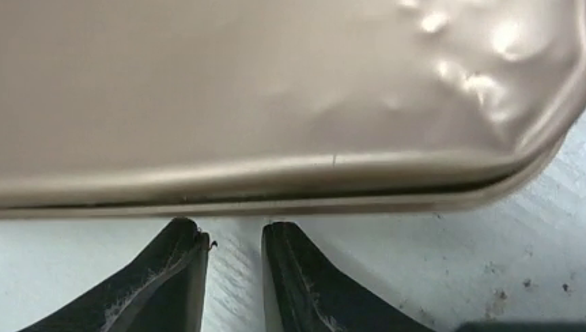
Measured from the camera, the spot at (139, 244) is 18.1 centimeters away.
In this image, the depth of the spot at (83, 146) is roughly 11.8 centimeters.
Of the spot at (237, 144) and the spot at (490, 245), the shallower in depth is the spot at (237, 144).
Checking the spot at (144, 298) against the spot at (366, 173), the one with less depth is the spot at (144, 298).
